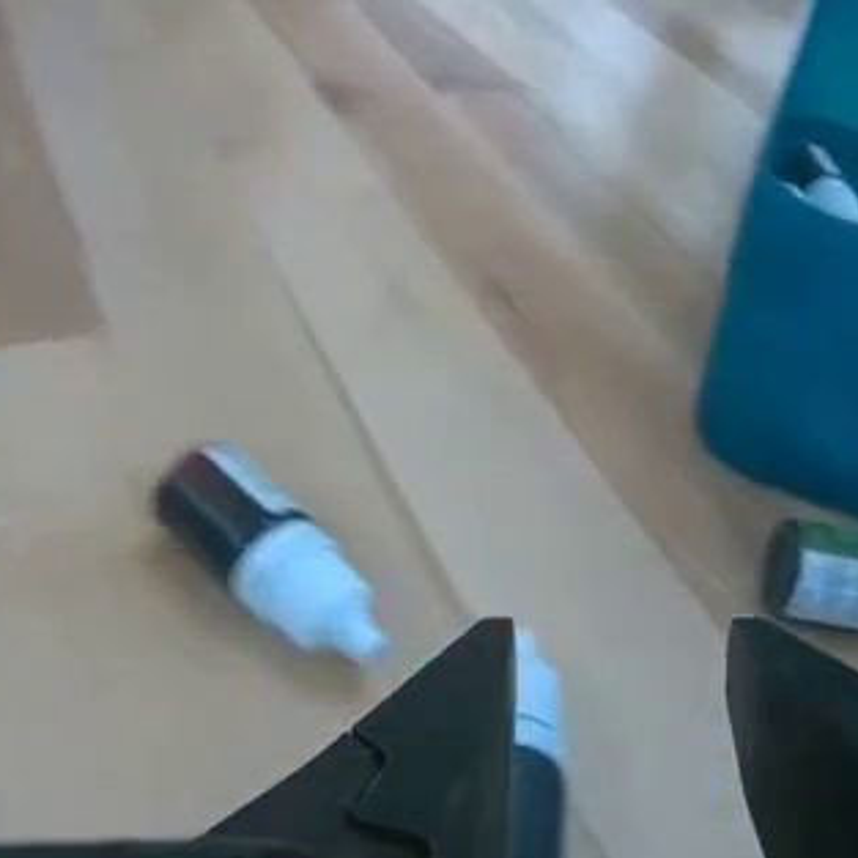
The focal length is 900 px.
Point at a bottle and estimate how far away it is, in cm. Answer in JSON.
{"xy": [245, 530], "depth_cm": 14.7}
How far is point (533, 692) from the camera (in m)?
0.14
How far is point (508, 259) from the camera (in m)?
0.25
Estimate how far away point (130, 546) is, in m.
0.16
